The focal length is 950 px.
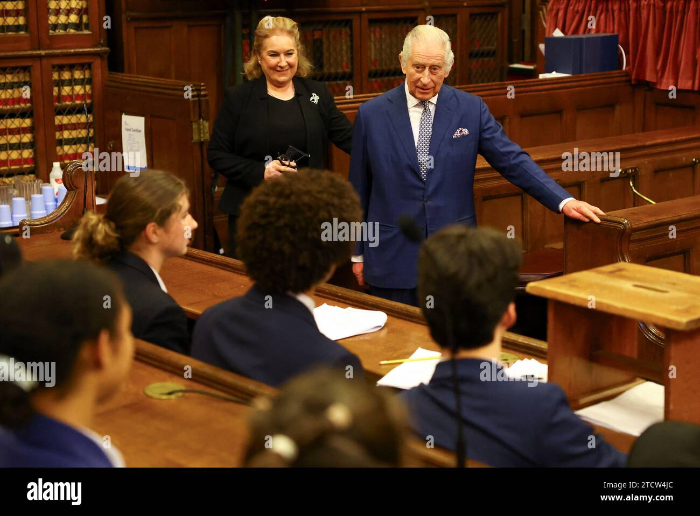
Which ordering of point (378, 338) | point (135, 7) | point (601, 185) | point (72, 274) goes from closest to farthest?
1. point (72, 274)
2. point (378, 338)
3. point (601, 185)
4. point (135, 7)

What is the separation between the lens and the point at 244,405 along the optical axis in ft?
6.51

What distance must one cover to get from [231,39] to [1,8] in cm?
164

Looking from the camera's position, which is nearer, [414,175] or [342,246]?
[342,246]

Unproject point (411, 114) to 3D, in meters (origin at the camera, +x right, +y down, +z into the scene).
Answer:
(0.23, -0.54, 3.58)

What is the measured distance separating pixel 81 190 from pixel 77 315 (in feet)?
9.60

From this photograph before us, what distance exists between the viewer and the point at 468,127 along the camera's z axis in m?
3.52

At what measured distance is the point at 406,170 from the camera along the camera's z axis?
354 cm

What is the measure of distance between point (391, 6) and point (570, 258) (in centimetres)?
454

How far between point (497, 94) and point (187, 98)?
1.98 m

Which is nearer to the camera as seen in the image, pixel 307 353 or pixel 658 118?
pixel 307 353

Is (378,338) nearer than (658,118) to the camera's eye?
Yes

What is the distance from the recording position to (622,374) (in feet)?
7.77

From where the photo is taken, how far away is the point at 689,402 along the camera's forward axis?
2.03m

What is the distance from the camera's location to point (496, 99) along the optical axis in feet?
19.6

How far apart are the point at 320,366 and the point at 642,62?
525 cm

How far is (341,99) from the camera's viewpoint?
17.1 feet

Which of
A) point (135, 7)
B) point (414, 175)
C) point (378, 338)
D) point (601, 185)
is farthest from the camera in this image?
point (135, 7)

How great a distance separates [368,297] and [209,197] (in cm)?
262

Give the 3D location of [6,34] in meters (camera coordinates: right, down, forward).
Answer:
(-1.93, -1.26, 5.36)

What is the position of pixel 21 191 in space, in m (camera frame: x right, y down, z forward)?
(-1.64, -0.33, 4.76)

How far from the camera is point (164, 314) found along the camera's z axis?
241 centimetres
